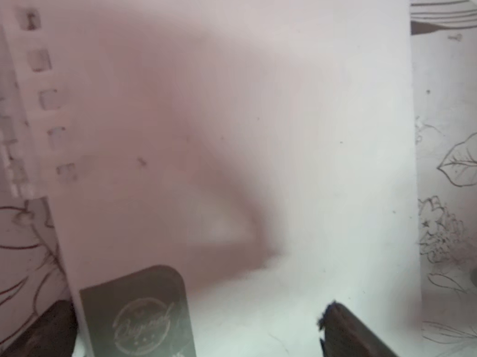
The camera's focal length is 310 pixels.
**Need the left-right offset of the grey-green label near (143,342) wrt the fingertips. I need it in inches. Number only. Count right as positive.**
-0.8

